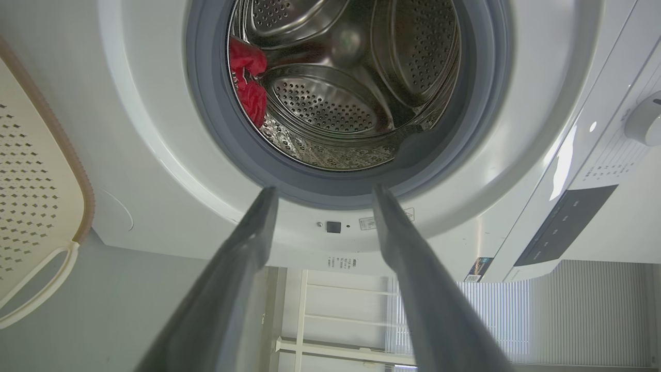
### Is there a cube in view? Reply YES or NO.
NO

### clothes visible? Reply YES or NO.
YES

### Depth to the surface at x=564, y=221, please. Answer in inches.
About 13.6 inches from the camera.

